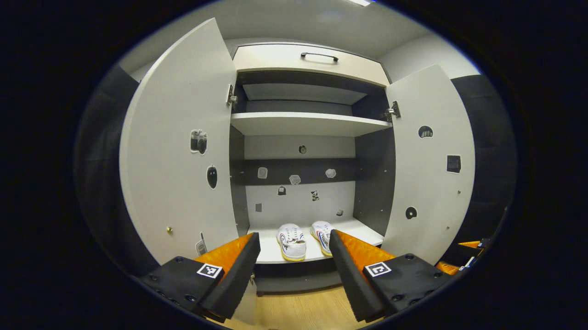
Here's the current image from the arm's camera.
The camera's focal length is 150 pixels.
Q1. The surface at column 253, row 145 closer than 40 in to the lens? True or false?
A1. true

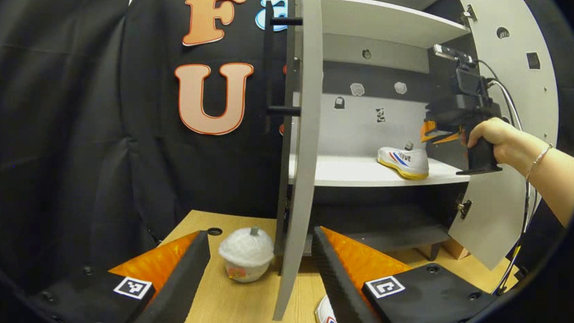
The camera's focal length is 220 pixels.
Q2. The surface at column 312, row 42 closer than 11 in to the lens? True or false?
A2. true

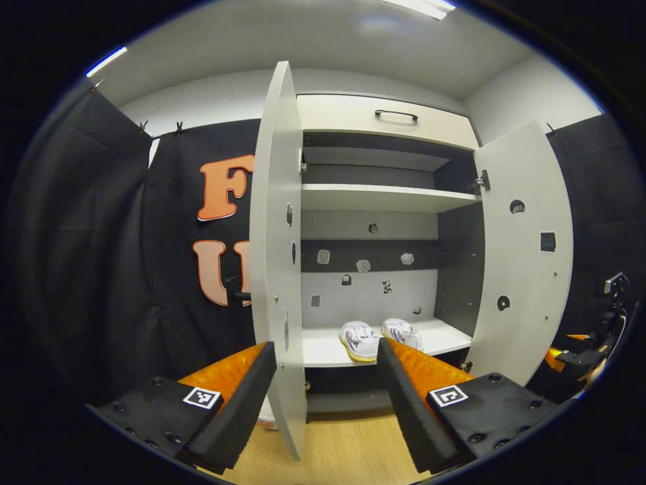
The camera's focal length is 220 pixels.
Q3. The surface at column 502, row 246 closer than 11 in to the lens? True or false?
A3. false

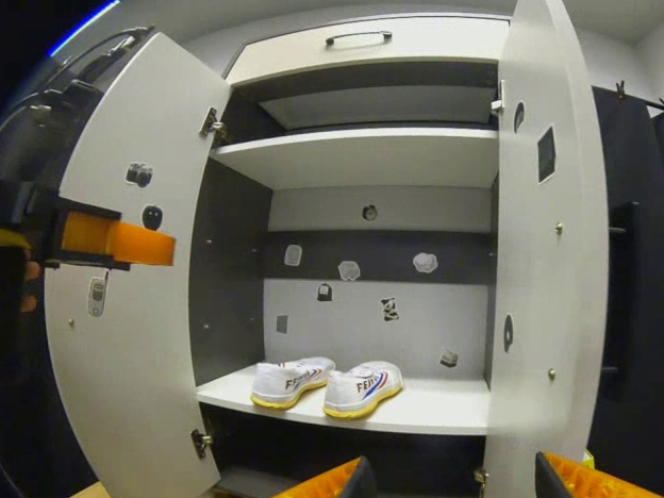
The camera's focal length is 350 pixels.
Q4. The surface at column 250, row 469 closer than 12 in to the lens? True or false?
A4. false

